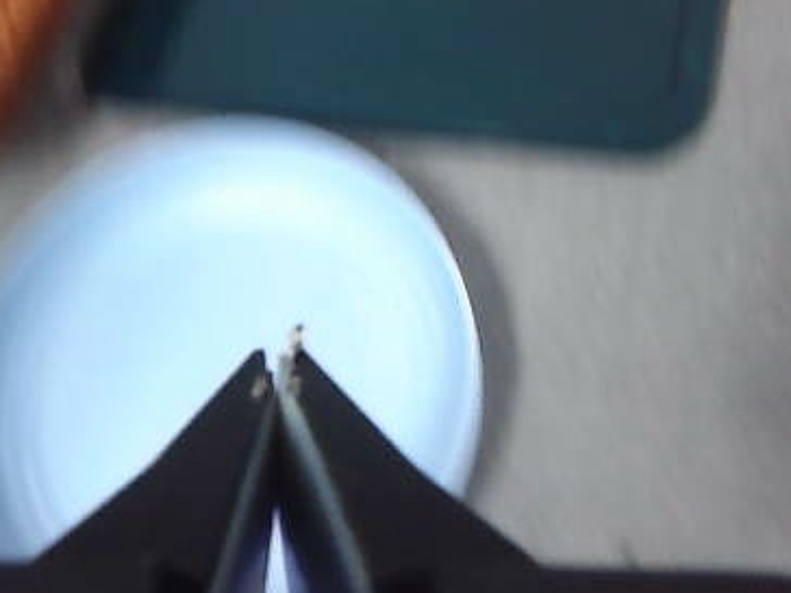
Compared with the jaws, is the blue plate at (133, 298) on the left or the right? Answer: To center on the blue plate at (133, 298), the arm must translate left.
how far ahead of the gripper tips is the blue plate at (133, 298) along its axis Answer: The approach-axis offset between the TCP and the blue plate at (133, 298) is 25.0 centimetres.
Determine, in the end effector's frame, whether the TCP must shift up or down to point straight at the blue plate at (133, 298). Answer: In the gripper's own frame, pointing straight at the blue plate at (133, 298) requires the gripper to move down.
